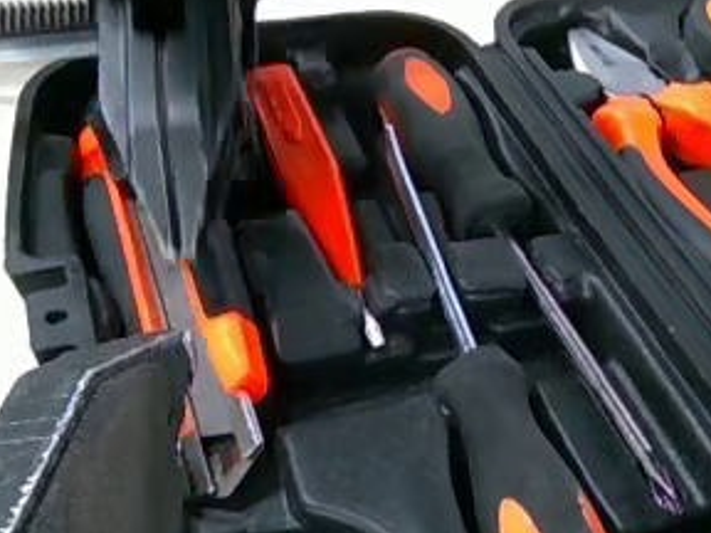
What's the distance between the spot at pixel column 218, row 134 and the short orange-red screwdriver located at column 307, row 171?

0.042 m

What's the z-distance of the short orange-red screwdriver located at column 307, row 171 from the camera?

0.282 m

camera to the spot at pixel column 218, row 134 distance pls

0.244 m

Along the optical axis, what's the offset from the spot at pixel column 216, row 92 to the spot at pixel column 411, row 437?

-0.034 m

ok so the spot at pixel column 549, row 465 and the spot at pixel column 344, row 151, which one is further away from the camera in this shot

the spot at pixel column 344, row 151

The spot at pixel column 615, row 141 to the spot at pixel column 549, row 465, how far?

0.121 m

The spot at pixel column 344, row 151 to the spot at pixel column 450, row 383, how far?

0.097 m

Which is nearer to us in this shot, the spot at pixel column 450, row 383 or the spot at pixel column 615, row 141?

the spot at pixel column 450, row 383

